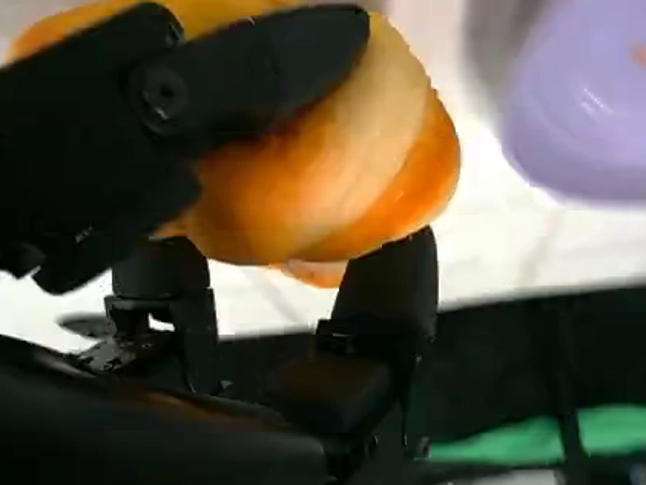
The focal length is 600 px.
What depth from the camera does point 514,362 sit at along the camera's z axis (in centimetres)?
78.7

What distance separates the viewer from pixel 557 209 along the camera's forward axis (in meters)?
0.314

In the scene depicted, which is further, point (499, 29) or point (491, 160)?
point (491, 160)

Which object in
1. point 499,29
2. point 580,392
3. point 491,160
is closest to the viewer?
point 499,29

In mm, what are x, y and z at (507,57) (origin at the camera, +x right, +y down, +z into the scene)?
(59, -59, 198)

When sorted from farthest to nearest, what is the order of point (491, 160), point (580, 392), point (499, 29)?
point (580, 392), point (491, 160), point (499, 29)

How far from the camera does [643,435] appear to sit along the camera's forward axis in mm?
813

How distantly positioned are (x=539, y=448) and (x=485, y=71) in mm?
706

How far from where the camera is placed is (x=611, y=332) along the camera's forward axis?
2.533 feet

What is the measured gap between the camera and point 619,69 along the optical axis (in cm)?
19.7

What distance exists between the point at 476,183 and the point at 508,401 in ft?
1.893

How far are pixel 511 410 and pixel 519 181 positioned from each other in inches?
22.61

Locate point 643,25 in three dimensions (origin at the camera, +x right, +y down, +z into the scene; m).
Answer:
(0.094, -0.064, 0.180)

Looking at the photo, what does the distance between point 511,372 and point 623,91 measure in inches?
25.12

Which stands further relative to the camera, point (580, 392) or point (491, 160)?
point (580, 392)

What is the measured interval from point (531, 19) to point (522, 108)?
0.035 m

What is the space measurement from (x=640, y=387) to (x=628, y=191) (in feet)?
2.017

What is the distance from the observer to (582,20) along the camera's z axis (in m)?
0.174

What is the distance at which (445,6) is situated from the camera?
0.580 feet

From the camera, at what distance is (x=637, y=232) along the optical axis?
0.352m

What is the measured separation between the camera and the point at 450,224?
12.87 inches

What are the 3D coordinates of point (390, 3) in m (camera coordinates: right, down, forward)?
(0.019, -0.067, 0.174)
